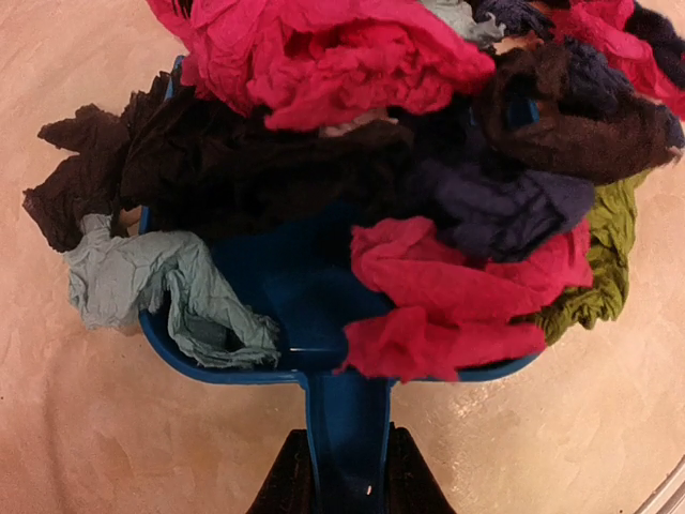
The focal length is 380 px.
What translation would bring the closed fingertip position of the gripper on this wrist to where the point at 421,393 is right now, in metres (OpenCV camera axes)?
(0.022, -0.010, 0.013)

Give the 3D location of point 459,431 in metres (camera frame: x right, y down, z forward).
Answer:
(0.036, 0.054, 0.105)

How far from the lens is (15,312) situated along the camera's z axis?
114mm

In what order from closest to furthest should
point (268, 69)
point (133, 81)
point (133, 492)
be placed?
1. point (268, 69)
2. point (133, 492)
3. point (133, 81)

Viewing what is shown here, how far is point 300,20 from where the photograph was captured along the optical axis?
65 mm

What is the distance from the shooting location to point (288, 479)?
2.57 inches

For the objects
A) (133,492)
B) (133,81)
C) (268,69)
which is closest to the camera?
(268,69)

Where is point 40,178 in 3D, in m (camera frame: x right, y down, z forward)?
(-0.129, -0.034, 0.122)

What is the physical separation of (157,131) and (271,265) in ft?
0.16

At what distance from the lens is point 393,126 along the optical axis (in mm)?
70

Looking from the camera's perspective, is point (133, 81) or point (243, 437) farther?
point (133, 81)

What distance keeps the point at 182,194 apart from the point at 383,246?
4.6 centimetres

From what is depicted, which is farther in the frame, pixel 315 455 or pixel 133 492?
pixel 133 492

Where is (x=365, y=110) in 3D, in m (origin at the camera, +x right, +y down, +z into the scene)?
(0.004, -0.029, 0.070)

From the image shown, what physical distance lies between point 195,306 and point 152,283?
1.3 cm

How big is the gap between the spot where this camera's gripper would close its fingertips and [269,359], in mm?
32

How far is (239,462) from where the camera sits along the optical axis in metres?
0.10

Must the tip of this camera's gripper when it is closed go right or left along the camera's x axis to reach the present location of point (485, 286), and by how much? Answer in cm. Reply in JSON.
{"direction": "right", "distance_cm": 2.6}

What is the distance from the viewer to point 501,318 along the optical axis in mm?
69

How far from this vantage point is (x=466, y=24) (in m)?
0.09

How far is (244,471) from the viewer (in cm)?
10.5

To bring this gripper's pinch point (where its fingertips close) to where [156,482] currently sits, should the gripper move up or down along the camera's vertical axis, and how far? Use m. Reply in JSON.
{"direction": "down", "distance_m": 0.027}

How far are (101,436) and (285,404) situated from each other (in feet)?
0.24

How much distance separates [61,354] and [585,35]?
22.1 cm

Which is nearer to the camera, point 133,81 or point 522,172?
point 522,172

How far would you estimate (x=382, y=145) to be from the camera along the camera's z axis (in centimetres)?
7.1
